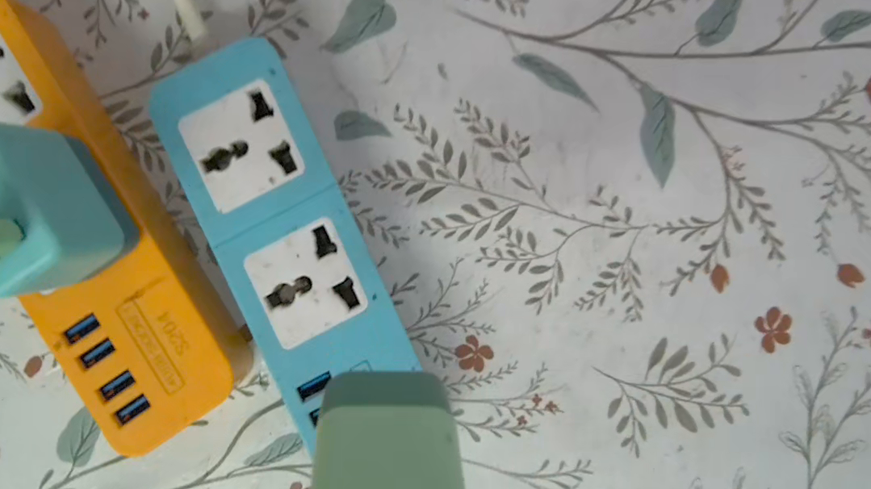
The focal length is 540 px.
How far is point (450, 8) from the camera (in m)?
0.221
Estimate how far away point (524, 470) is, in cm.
22.8
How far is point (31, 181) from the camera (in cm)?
14.4
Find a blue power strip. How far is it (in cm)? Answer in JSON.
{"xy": [235, 131], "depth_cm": 18.9}
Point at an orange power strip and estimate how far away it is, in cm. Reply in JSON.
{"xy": [148, 303], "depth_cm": 19.0}
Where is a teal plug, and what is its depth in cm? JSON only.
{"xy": [25, 175], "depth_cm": 14.3}
